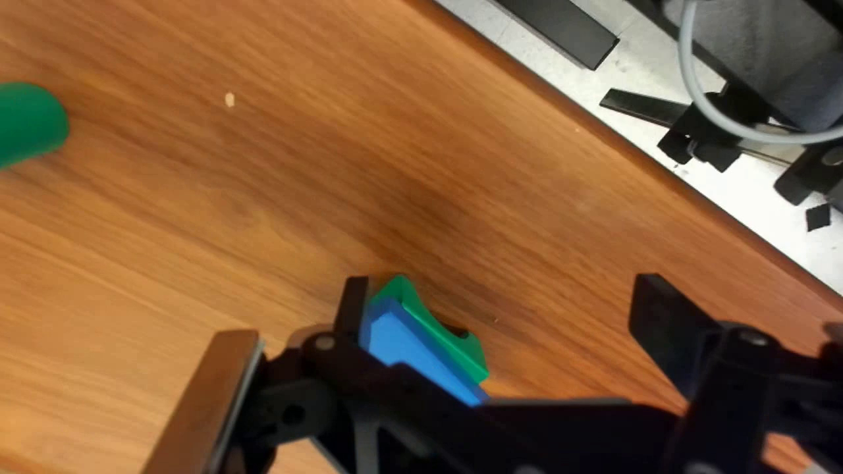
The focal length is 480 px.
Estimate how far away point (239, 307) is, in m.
0.244
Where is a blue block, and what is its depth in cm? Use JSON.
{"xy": [401, 342], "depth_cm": 20.2}
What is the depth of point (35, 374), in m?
0.255
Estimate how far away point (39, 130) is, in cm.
18.9
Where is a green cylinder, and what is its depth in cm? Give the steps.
Position in the image: (29, 125)
Edge pixels: (34, 84), (34, 157)
Size in pixels = 157 - 84 = 73 px
Real size ~ 2.9 cm
Distance from the camera = focal length * real size / size in pixels = 480 * 2.9 / 73 = 19.1 cm
